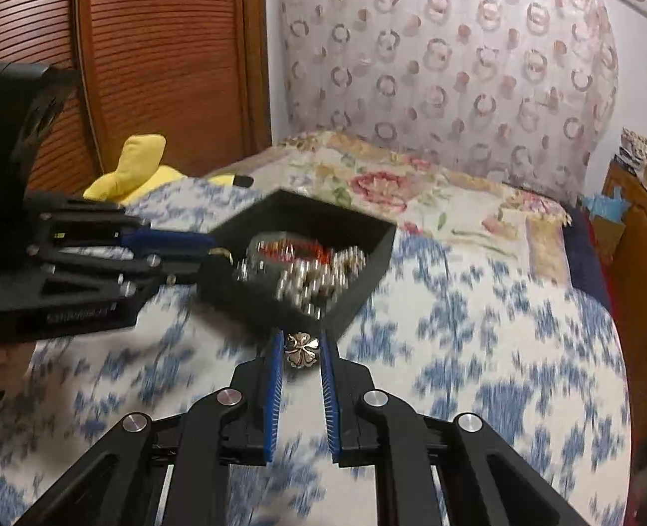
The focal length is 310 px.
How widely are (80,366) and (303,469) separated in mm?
200

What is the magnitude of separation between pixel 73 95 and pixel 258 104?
0.92 meters

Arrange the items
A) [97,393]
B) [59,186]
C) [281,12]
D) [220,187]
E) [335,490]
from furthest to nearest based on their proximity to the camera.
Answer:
[281,12] > [59,186] > [220,187] > [97,393] > [335,490]

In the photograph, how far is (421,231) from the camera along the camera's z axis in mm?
866

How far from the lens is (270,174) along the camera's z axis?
105.3 centimetres

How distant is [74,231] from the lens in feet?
0.43

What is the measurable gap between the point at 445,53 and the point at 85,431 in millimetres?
2132

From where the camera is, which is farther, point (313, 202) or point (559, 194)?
point (559, 194)

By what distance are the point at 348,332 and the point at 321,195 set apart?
2.672ft

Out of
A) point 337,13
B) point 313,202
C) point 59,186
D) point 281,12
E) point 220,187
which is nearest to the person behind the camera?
point 313,202

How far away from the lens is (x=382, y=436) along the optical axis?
6.7cm

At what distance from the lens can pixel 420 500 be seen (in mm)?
46

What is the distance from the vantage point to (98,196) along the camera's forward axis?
1.682 ft

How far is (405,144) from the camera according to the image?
193.1cm

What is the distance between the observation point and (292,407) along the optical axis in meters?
0.19

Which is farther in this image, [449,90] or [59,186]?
[449,90]

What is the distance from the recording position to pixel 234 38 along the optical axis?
98.6 cm

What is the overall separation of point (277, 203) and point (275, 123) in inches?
84.87

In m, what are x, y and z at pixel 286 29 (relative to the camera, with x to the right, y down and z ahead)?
(-0.236, -1.688, 1.737)

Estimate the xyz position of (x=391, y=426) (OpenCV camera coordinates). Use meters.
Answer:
(0.017, 0.040, 0.068)

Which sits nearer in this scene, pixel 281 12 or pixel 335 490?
pixel 335 490

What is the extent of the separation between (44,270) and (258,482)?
160mm

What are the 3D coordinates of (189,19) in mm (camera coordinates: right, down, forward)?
(-455, -869, 754)
